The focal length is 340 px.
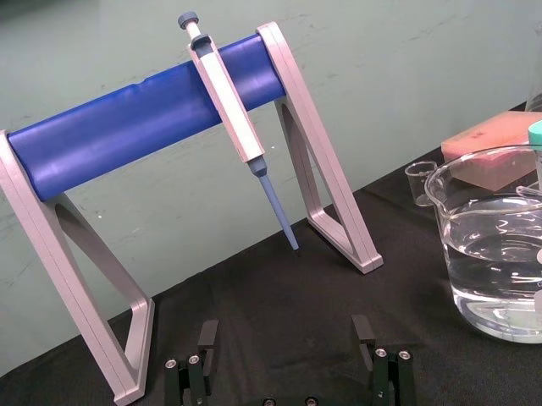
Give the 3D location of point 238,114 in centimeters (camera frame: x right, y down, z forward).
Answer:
(-3.3, -8.2, 31.2)

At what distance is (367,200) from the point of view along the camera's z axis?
50.6 cm

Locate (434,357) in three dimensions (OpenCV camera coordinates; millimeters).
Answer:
(127, 123, 265)

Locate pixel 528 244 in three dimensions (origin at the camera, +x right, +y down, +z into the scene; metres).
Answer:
(0.165, 0.027, 0.216)

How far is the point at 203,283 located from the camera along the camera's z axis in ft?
1.59

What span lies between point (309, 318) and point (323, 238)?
0.14 metres

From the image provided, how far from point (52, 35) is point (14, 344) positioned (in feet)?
2.28

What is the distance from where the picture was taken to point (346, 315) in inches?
13.32

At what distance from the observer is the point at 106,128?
0.33m

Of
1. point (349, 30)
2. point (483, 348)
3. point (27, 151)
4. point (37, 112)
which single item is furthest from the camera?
point (349, 30)

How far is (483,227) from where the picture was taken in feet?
0.76

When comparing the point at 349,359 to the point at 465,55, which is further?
the point at 465,55

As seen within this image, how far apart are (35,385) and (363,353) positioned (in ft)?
1.44

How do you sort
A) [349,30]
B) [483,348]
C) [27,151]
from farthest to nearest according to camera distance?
1. [349,30]
2. [27,151]
3. [483,348]

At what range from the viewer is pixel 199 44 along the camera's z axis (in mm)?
305

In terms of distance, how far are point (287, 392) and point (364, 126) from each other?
0.71 metres

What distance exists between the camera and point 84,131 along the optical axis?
323mm

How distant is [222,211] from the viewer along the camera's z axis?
0.80 m

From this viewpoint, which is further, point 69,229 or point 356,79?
point 356,79

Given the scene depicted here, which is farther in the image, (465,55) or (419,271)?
(465,55)

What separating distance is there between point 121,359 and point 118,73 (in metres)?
0.53

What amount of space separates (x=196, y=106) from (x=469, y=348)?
0.33 metres

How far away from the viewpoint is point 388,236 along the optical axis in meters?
0.42
